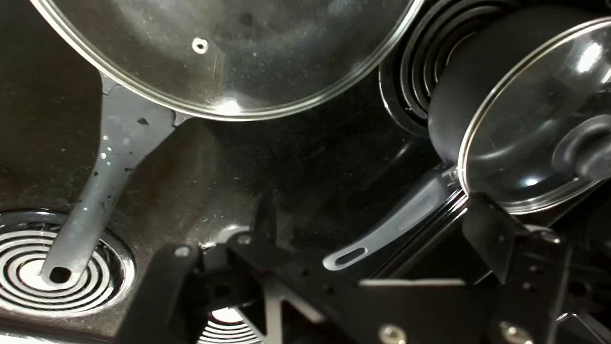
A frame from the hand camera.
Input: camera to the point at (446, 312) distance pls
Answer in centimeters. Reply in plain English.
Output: Looks like 8.7 centimetres.
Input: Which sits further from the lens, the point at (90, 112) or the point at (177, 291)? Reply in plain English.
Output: The point at (90, 112), it's more distant.
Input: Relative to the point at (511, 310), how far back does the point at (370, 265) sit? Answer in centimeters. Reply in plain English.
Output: The gap is 45.0 centimetres.
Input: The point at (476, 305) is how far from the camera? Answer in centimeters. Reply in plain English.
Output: Maybe 9.0 centimetres.
